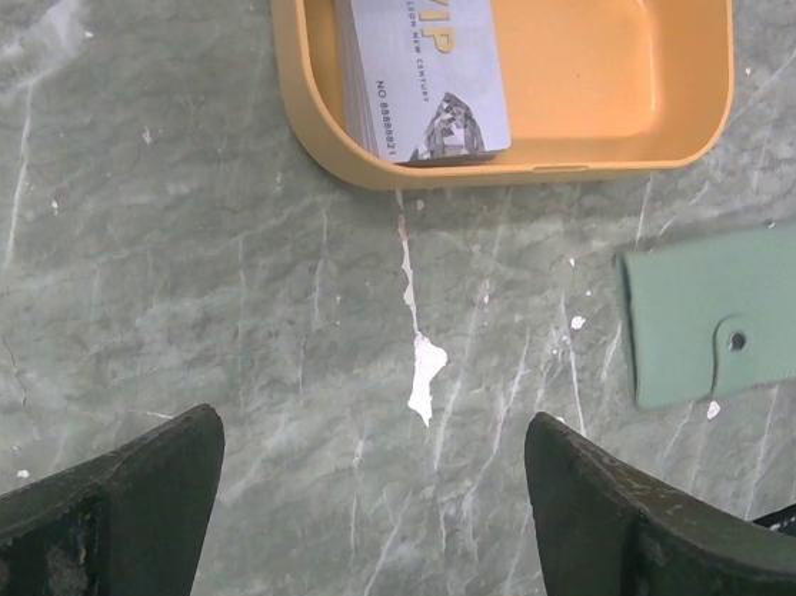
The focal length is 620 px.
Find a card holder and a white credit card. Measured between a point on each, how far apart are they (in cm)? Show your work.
Card holder: pixel (720, 292), depth ≈ 30.8 cm
White credit card: pixel (430, 85), depth ≈ 21.5 cm
Offset in the image plane ≈ 16.4 cm
Depth offset = 30.8 - 21.5 = 9.3 cm
Straight-line distance = sqrt(offset in the image plane^2 + depth offset^2) = sqrt(16.4^2 + 9.3^2) = 18.9 cm
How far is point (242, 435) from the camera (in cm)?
23.3
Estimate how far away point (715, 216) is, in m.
0.323
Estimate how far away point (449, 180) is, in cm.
22.7
